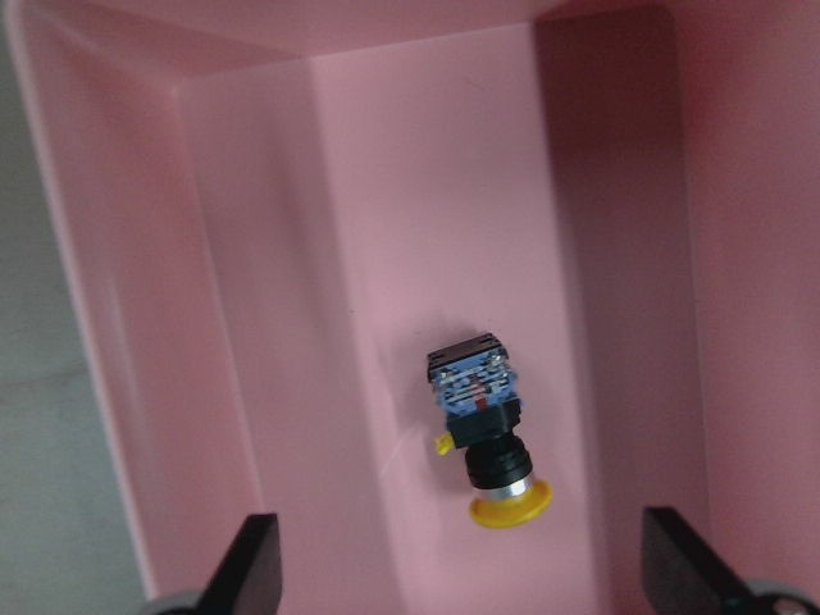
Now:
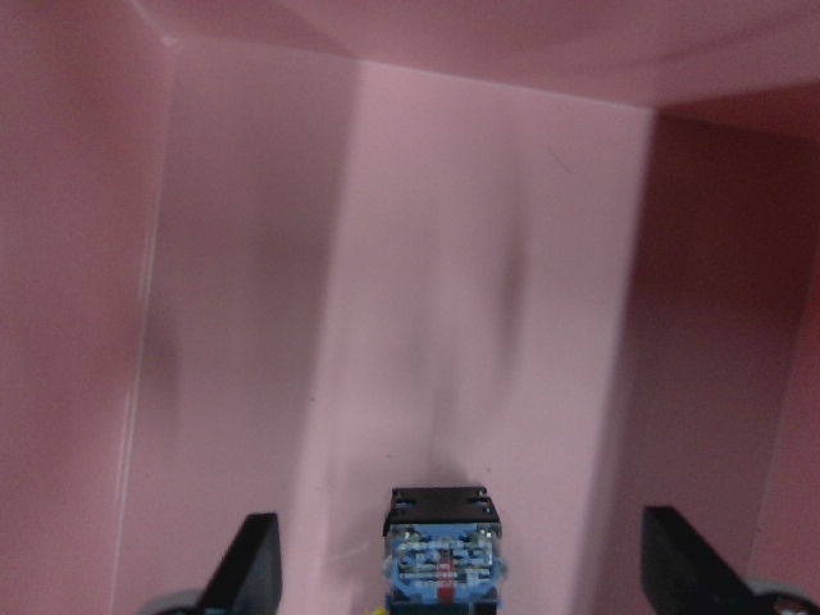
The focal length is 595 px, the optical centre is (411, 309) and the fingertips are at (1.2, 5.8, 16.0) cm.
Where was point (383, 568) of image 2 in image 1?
[434, 400]
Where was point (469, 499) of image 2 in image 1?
[480, 341]
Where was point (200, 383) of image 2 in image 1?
[273, 325]
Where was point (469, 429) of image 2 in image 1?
[467, 296]
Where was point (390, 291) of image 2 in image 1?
[381, 218]
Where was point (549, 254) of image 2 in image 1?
[485, 154]
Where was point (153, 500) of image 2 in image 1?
[265, 416]
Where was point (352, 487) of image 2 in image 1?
[399, 362]
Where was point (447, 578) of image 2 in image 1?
[479, 393]
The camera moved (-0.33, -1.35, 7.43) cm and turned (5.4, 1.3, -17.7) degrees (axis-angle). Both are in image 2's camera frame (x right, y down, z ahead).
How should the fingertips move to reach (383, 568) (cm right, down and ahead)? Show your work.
In image 1: (434, 400)
Lens distortion: small
With the camera's turn undone = (434, 400) rotated by (-5.4, -1.3, 17.7) degrees = (383, 458)
Parallax in y = 458 - 568 = -110 px
Pixels from centre = 458 - 309 = 149 px
Depth = (focal length * move down - pixels from centre * move ahead) / parallax = (595 * (-1.35) - 149 * 7.43) / (-110) = (-803.25 - 1107.07) / (-110) = -1910.32 / (-110) = 17.4 cm
Right of the camera = (x - centre x) * depth / focal length = (383 - 411) * 17.4 / 595 = -0.8 cm
Down from the camera = (y - centre y) * depth / focal length = (568 - 309) * 17.4 / 595 = 7.6 cm
Offset = (right, down, depth) - fingertips = (-0.8, 7.6, 17.4) - (1.2, 5.8, 16.0) = (-2.0, 1.8, 1.4) cm
Is that point where the fingertips would close? no
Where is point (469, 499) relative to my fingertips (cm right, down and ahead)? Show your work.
In image 1: (480, 341)
Lens distortion: small
With the camera's turn undone = (480, 341) rotated by (-5.4, -1.3, 17.7) degrees = (445, 414)
Parallax in y = 414 - 499 = -85 px
Pixels from centre = 414 - 309 = 105 px
Depth = (focal length * move down - pixels from centre * move ahead) / parallax = (595 * (-1.35) - 105 * 7.43) / (-85) = (-803.25 - 780.15) / (-85) = -1583.4 / (-85) = 18.6 cm
Right of the camera = (x - centre x) * depth / focal length = (469 - 411) * 18.6 / 595 = 1.8 cm
Down from the camera = (y - centre y) * depth / focal length = (499 - 309) * 18.6 / 595 = 5.9 cm
Offset = (right, down, depth) - fingertips = (1.8, 5.9, 18.6) - (1.2, 5.8, 16.0) = (0.6, 0.1, 2.6) cm
Is that point where the fingertips would close? no
